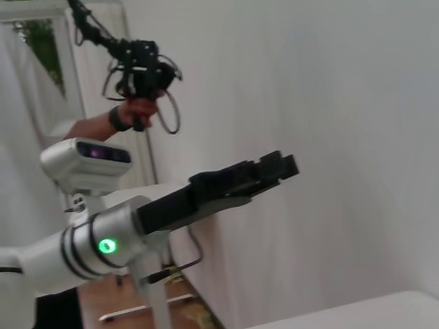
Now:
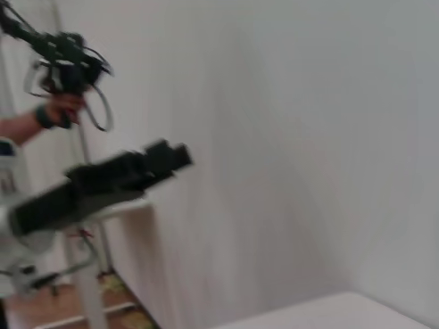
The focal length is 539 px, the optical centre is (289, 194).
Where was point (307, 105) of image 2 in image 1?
[372, 107]
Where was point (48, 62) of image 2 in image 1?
[123, 68]
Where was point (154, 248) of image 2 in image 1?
[215, 242]
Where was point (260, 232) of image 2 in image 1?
[321, 230]
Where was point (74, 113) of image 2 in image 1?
[146, 117]
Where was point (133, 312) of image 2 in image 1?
[192, 303]
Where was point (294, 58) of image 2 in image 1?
[359, 61]
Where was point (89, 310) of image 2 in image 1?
[153, 300]
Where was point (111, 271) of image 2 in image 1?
[171, 264]
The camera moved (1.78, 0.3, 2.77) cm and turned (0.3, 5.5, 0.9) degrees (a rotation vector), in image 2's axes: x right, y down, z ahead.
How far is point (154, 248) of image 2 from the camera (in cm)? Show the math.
In image 1: (215, 242)
Lens distortion: small
Without the rotation = (215, 242) rotated by (-0.3, -5.5, -0.9) degrees = (162, 247)
Parallax in x = 162 - 154 = 8 px, too small to triangulate
Depth ≈ 188.4 cm
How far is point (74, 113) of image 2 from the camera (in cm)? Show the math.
In image 1: (146, 117)
Lens distortion: small
Without the rotation = (146, 117) rotated by (-0.3, -5.5, -0.9) degrees = (88, 120)
Parallax in x = 88 - 74 = 14 px
Pixels from centre = 88 - 289 = -201 px
Depth = (focal length × move right - pixels from centre × move ahead) / parallax = (539 × 1.78 - (-201) × 2.77) / 14 = (959.42 - (-556.77)) / 14 = 1516.19 / 14 = 108.3 cm
